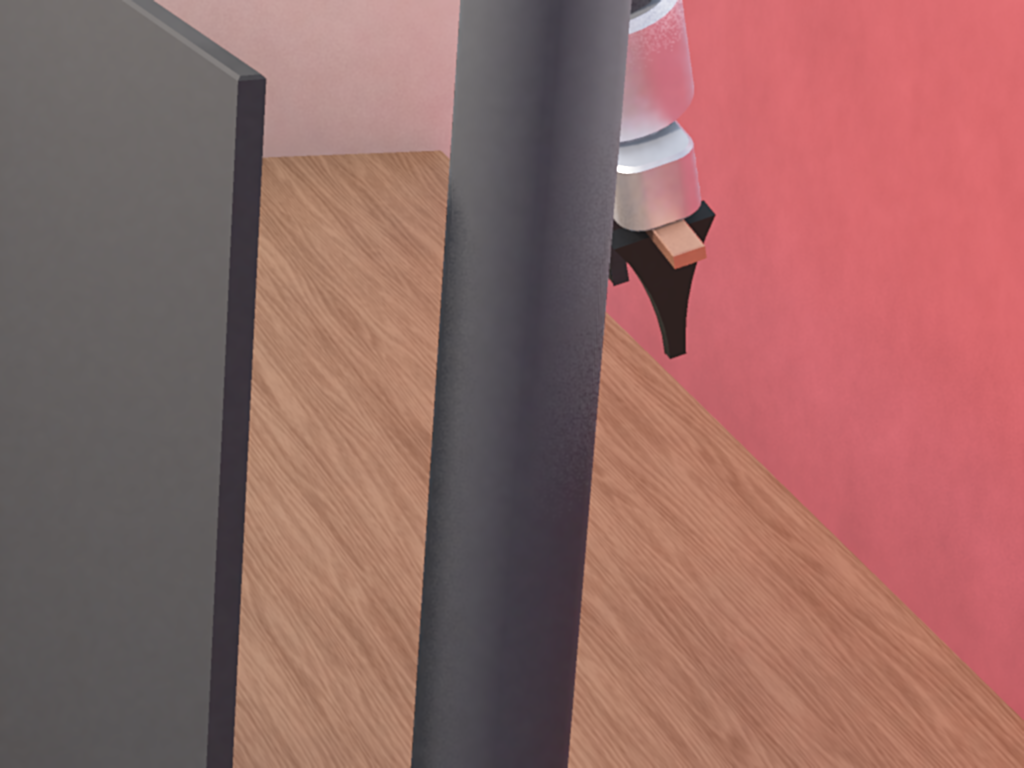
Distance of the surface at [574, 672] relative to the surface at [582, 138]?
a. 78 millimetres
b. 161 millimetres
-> b.
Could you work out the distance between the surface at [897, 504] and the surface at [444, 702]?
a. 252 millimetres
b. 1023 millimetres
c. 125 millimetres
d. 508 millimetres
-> b.
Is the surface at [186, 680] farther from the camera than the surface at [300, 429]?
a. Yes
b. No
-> b.
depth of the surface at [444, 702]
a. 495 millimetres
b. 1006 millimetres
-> b.
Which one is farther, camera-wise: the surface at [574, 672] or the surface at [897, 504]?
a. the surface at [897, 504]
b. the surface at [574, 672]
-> a.
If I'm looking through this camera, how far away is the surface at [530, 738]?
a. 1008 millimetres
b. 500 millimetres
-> a.
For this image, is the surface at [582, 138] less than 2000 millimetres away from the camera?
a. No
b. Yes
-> b.
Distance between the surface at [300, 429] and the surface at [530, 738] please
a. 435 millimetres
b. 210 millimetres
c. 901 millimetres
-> c.
